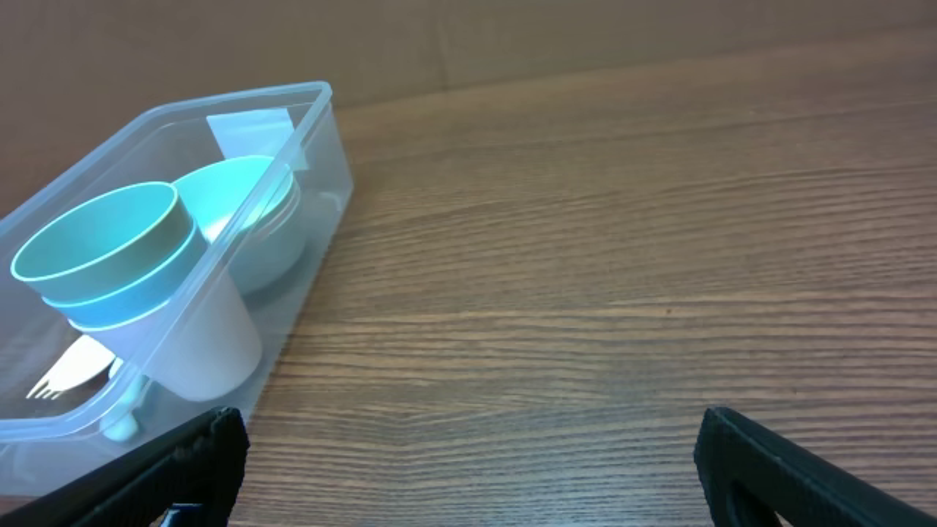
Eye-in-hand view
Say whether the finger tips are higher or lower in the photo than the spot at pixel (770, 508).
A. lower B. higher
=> B. higher
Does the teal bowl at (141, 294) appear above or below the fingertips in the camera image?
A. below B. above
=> B. above
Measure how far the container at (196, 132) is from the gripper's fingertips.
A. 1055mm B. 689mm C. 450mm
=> C. 450mm
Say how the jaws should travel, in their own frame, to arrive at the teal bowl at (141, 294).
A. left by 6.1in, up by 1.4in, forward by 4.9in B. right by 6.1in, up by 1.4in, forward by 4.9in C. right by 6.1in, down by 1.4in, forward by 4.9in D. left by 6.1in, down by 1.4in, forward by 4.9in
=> D. left by 6.1in, down by 1.4in, forward by 4.9in
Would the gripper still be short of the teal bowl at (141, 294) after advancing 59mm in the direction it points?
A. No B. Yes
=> B. Yes
